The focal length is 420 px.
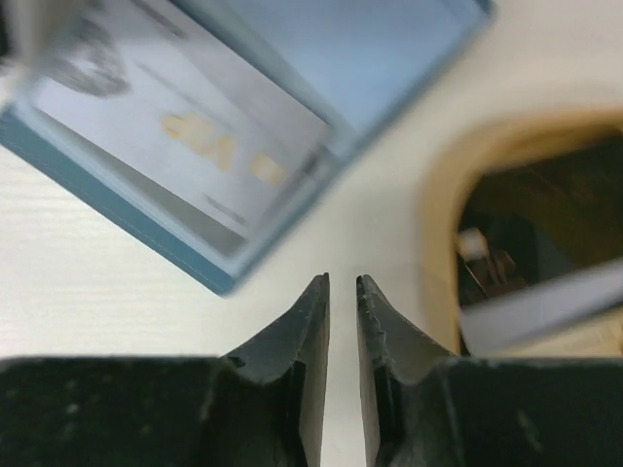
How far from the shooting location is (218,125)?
15.5 centimetres

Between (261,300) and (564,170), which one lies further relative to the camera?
(261,300)

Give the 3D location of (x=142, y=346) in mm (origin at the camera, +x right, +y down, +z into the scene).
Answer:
(-74, 50, 192)

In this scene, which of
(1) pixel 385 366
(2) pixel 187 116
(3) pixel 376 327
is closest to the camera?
(1) pixel 385 366

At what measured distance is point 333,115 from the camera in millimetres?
159

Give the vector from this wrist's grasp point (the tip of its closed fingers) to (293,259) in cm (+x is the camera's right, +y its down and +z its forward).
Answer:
(-1.8, -0.6, 3.4)

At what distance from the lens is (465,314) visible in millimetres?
170

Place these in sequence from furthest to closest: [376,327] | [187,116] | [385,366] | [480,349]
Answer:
1. [480,349]
2. [187,116]
3. [376,327]
4. [385,366]

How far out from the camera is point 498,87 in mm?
165

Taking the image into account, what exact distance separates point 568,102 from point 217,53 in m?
0.14

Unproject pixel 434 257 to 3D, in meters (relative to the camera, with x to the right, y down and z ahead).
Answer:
(0.051, 0.010, 0.169)

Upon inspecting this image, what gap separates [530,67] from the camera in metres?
0.16

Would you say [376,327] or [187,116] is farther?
[187,116]

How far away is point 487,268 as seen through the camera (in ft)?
0.54

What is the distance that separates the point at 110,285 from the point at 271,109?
10.0cm

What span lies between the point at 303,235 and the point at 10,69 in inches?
4.72

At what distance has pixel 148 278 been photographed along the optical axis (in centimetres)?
18.2

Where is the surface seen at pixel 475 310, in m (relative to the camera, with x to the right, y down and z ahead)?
(0.068, 0.032, 0.170)

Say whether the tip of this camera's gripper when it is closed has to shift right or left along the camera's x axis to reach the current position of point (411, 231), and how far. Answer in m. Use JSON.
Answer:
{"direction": "right", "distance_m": 0.033}

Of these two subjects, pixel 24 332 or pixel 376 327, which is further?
pixel 24 332

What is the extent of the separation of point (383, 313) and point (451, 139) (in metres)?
0.10

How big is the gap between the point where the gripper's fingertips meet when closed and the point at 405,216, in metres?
0.05

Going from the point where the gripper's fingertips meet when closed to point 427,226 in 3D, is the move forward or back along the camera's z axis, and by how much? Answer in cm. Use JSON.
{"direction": "forward", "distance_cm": 2.4}

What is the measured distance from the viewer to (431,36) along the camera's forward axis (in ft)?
0.50

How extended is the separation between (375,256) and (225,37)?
4.09 inches

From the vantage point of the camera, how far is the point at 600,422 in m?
0.03
